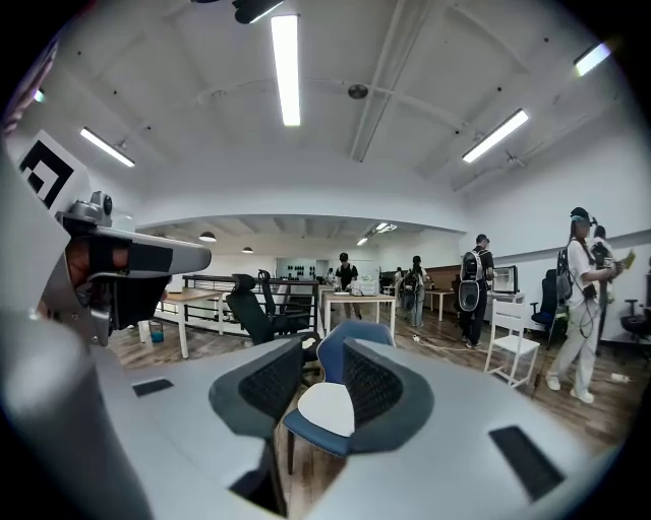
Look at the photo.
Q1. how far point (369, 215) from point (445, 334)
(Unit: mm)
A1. ~2581mm

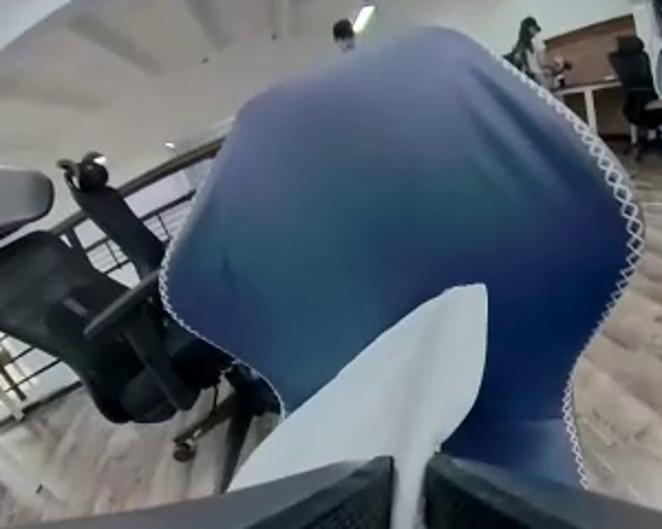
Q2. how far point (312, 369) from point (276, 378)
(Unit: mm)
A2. ~58mm

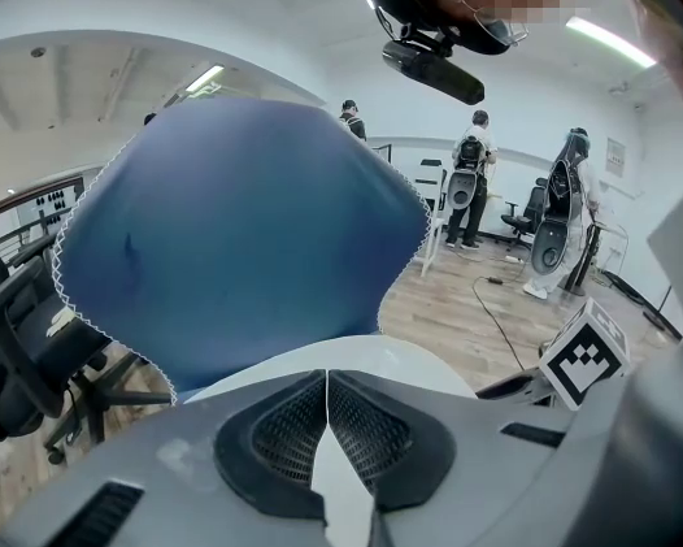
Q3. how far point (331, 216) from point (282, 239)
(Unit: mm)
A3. ~73mm

